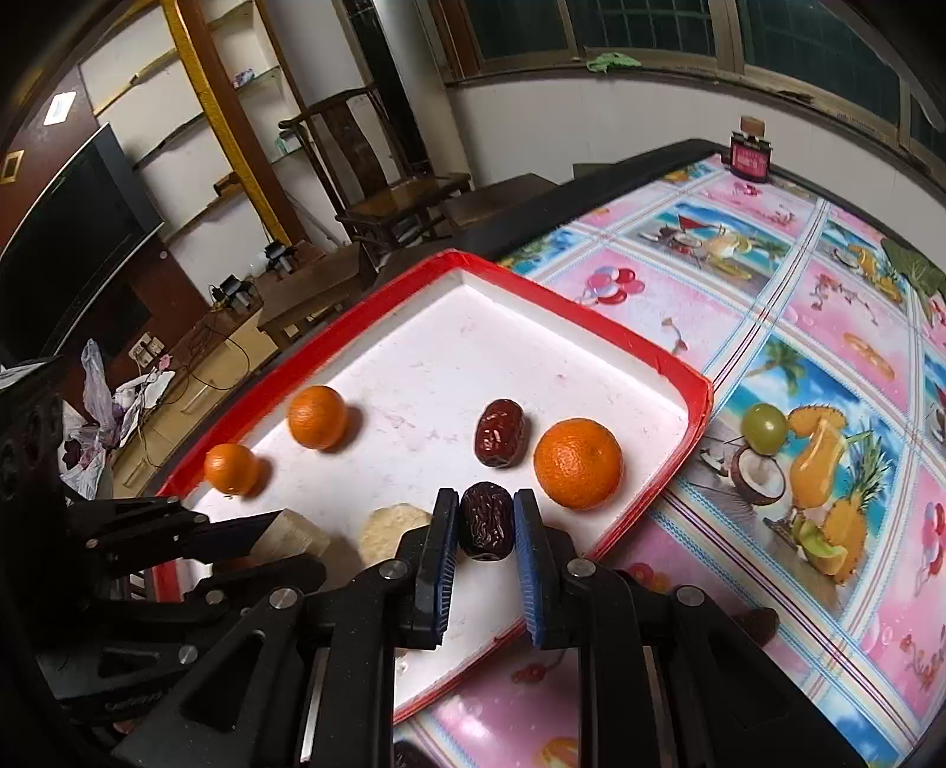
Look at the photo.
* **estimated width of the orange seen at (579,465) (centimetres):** 3
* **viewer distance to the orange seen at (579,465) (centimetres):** 13
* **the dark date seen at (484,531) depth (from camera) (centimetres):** 11
